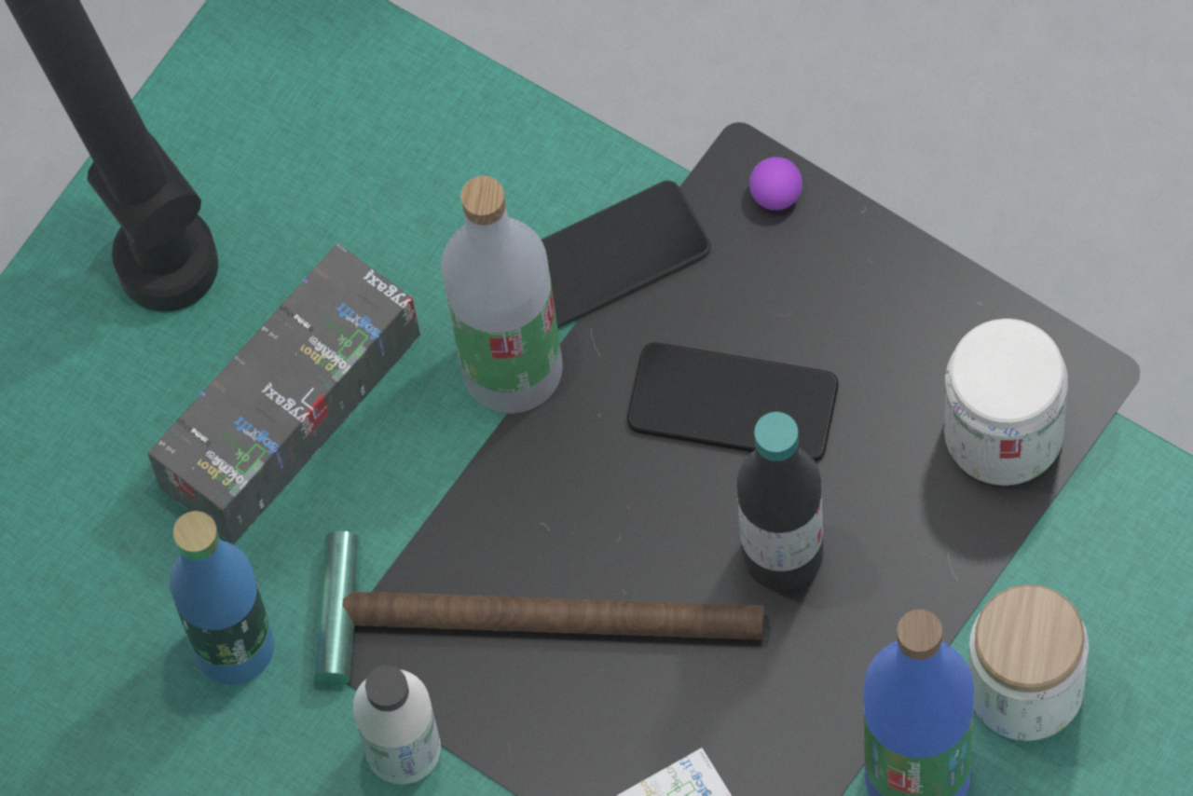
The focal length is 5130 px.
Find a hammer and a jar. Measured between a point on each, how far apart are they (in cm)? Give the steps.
Hammer: pixel (496, 613), depth ≈ 374.2 cm
Jar: pixel (1005, 402), depth ≈ 368.4 cm
Offset across the image ≈ 39.8 cm
Depth offset = 374.2 - 368.4 = 5.8 cm
Total distance = √(offset across the image² + depth offset²) = √(39.8² + 5.8²) = 40.2 cm
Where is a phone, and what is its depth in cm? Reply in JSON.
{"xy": [623, 250], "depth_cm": 386.9}
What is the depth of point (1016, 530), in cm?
377.2
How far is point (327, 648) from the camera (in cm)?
373.7
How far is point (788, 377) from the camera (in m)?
3.821
